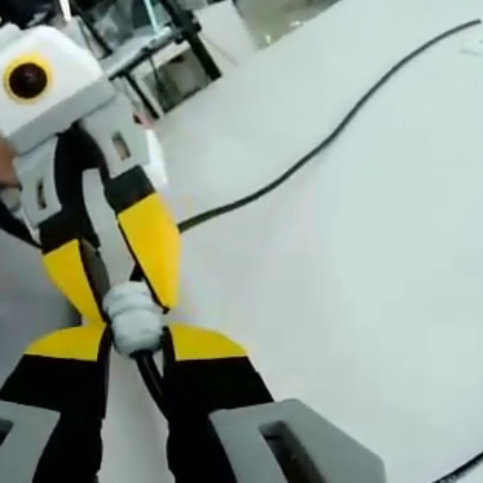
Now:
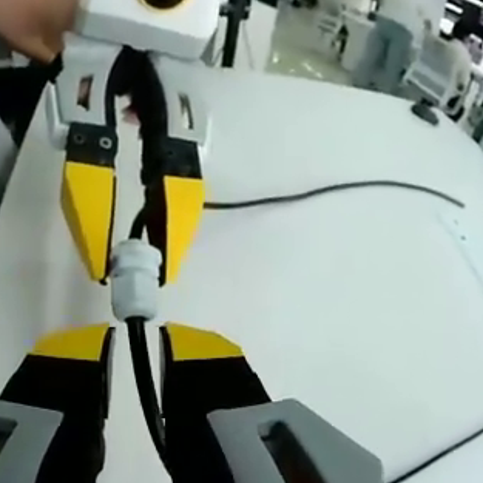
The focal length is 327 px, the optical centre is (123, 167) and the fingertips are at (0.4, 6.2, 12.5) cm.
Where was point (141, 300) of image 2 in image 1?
[132, 336]
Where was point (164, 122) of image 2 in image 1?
[106, 169]
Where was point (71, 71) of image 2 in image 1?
[28, 185]
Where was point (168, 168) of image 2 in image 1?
[120, 205]
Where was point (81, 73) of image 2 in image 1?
[34, 181]
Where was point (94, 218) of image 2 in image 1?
[78, 289]
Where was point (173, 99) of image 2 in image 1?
[107, 144]
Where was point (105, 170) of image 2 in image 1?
[71, 243]
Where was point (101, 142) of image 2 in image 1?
[67, 224]
